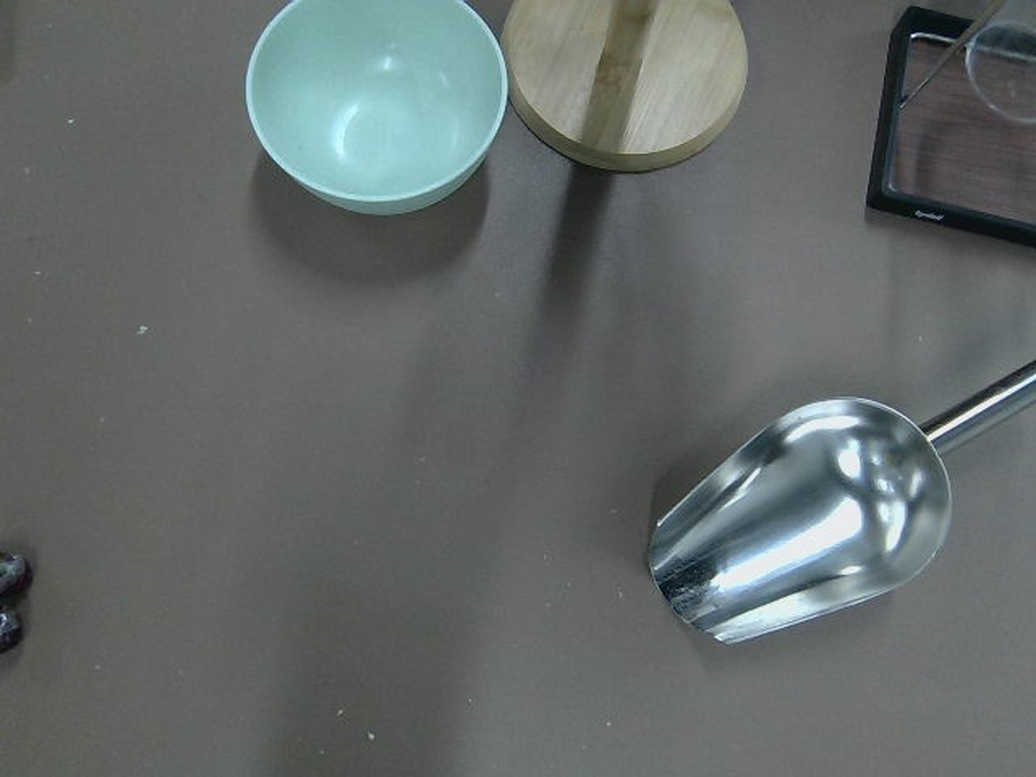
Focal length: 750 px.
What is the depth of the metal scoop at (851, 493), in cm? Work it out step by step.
Real size: about 9.7 cm
Edge pixels: (821, 402), (884, 592)
Size in the image = sqrt((884 - 821)^2 + (592 - 402)^2) = 200 px
Distance = focal length * real size / size in the image = 750 * 9.7 / 200 = 36.4 cm
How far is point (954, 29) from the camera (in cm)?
46.4
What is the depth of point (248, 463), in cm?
39.7
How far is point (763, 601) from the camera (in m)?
0.371
